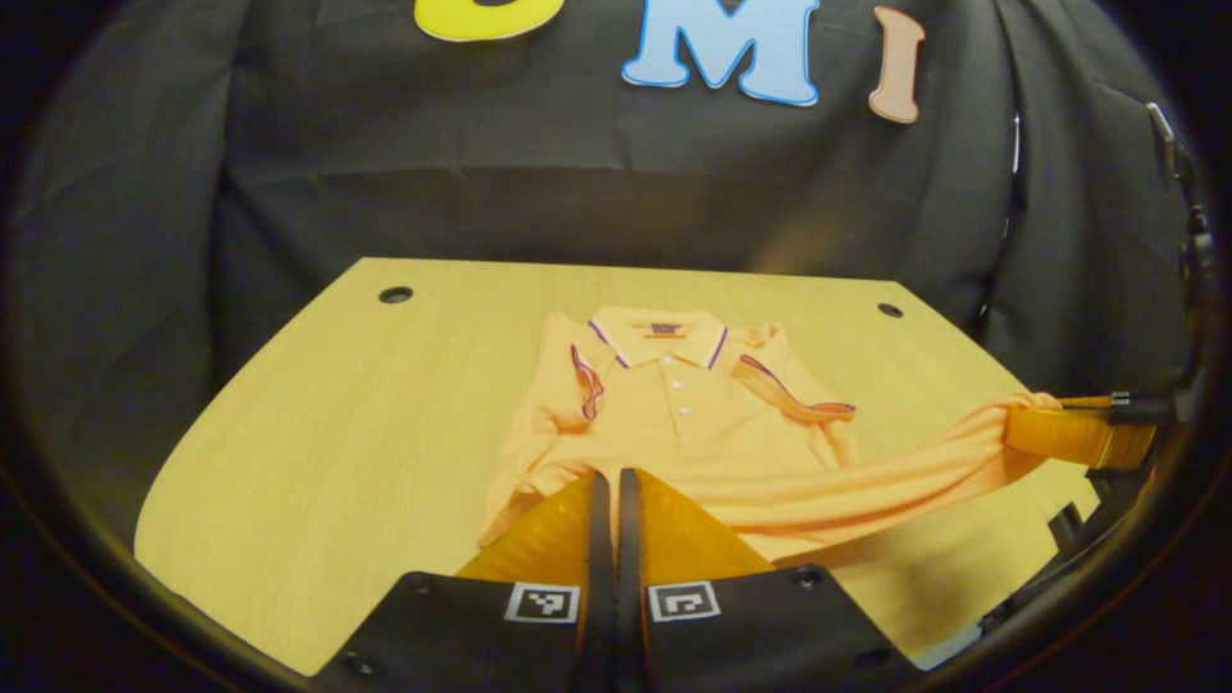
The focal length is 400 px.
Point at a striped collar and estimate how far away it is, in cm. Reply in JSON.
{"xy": [619, 323], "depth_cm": 55.2}
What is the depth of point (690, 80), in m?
0.64
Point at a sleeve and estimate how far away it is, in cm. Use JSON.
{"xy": [771, 371], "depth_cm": 44.5}
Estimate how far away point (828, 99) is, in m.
0.62
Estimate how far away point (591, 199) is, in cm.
75.4
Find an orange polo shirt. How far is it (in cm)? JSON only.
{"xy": [676, 397], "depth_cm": 42.3}
